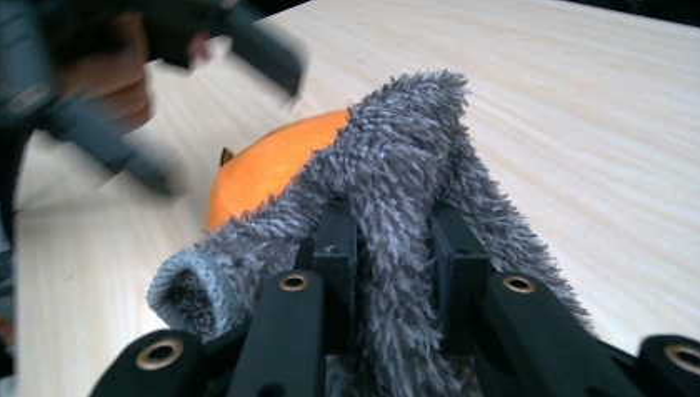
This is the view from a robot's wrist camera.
Of the grey cloth at column 397, row 174 and point column 99, row 286, which is a longer way from the camera?
=> Point column 99, row 286
Are the camera and point column 365, row 44 separated by more than 170 millimeters? Answer yes or no.
=> Yes
Can you measure point column 99, row 286 to the grey cloth at column 397, row 174 (millimeters)?
=> 234 millimeters
How much distance separates the camera from point column 524, row 140 (millimeters)?
=> 273 millimeters
Which of point column 570, row 229 and point column 24, row 94 is at the front, depth-wise?
=> Point column 24, row 94
Which object has the greater depth, point column 25, row 316 or point column 285, row 45?
=> Point column 25, row 316
